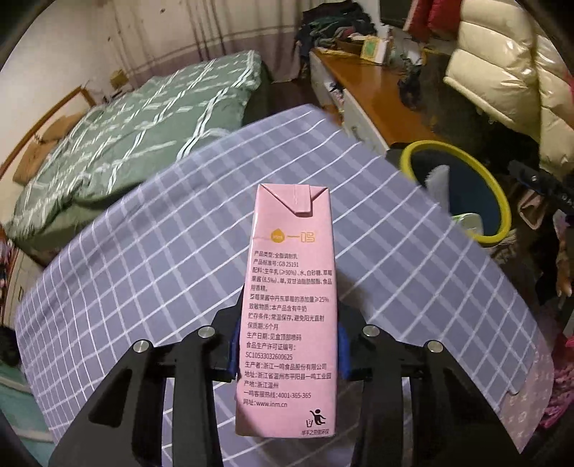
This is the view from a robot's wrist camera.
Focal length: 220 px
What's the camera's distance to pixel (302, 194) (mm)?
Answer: The depth is 111mm.
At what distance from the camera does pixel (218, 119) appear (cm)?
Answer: Maybe 63.6cm.
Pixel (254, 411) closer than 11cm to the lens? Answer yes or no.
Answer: Yes.
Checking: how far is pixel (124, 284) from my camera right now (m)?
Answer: 0.175m from the camera.
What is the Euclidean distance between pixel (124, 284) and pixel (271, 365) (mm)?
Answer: Around 187mm.
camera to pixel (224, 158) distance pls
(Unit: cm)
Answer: Approximately 22.7cm.
